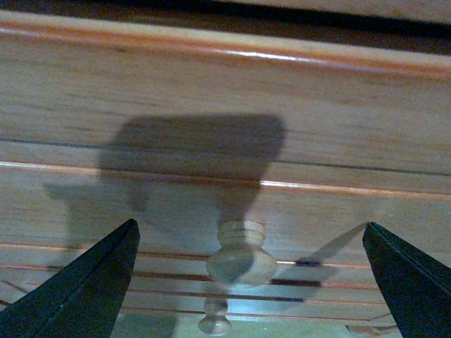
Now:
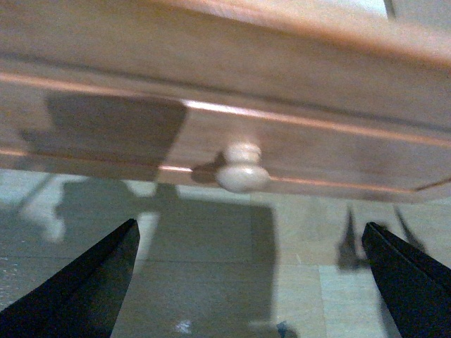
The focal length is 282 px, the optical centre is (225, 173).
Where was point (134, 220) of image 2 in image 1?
on the gripper
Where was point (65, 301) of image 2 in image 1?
on the gripper
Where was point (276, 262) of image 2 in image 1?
out of view
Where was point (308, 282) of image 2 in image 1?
out of view
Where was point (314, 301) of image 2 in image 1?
out of view
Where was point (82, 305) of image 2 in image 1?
on the gripper
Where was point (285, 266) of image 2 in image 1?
out of view
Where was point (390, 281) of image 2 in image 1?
on the gripper
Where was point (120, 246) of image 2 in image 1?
on the gripper
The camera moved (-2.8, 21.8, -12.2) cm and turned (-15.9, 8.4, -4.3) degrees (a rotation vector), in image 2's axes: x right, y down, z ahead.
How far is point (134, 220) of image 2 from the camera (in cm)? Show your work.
Same point in image 1: it moves with the camera, so can't triangulate
Estimated depth: about 9.9 cm
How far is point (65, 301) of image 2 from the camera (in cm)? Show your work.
Same point in image 1: it moves with the camera, so can't triangulate
Estimated depth: about 6.3 cm
